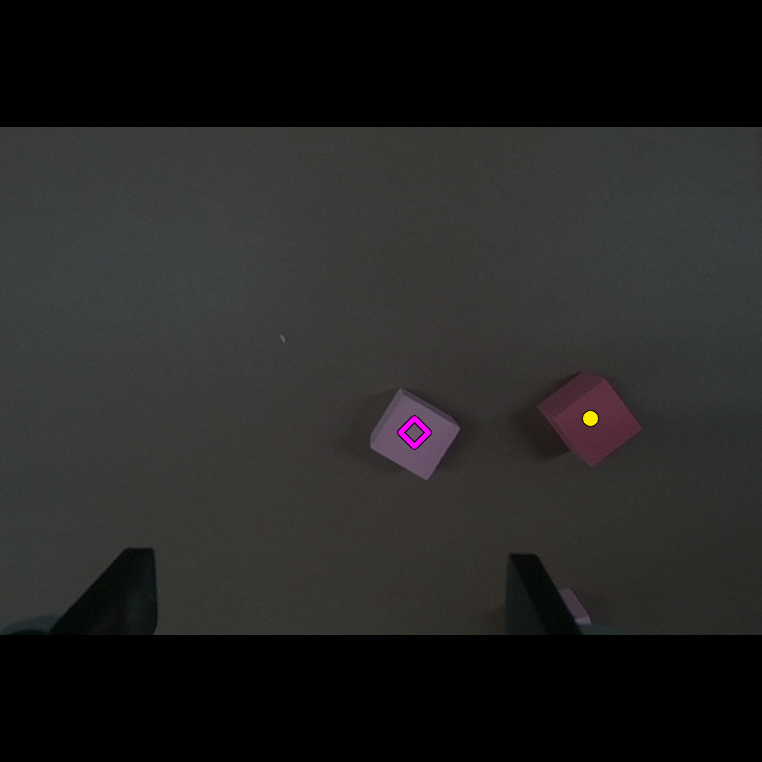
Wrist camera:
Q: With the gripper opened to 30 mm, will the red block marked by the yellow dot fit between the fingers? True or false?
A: False
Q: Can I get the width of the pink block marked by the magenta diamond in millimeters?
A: 69 mm
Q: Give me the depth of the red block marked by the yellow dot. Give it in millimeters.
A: 554 mm
